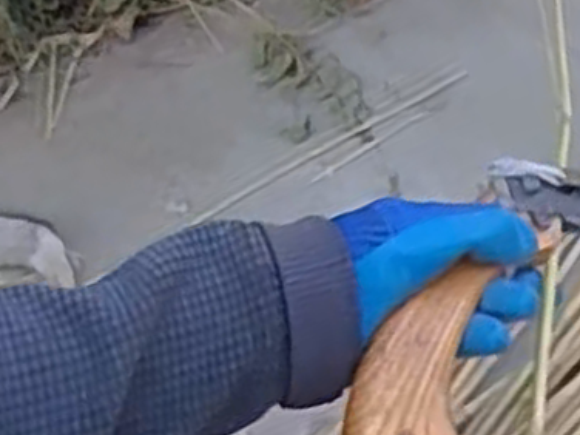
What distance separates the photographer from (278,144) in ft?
4.515

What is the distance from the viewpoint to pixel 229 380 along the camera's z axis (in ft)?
1.421

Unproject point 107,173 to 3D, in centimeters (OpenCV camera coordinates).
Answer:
(-22.6, -5.6, 133.1)

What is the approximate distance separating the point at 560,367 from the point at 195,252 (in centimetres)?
69.9

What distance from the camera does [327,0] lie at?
4.971 feet

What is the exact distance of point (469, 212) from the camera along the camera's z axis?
0.472 metres

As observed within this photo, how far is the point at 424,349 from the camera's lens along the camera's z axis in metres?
0.459

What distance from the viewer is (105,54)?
1452 mm

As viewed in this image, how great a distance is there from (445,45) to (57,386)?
1.155 metres

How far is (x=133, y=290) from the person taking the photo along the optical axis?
16.59 inches

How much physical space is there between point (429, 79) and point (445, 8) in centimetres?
15.2

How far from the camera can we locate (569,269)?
120.5 cm

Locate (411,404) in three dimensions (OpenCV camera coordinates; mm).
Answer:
(50, 76, 438)

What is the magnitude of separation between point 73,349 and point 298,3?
1207mm

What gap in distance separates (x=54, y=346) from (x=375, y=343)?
0.438 ft

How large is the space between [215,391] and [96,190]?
921mm

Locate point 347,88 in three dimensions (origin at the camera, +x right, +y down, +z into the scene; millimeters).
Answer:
(78, -173, 1414)

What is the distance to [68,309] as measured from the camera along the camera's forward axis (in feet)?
1.354
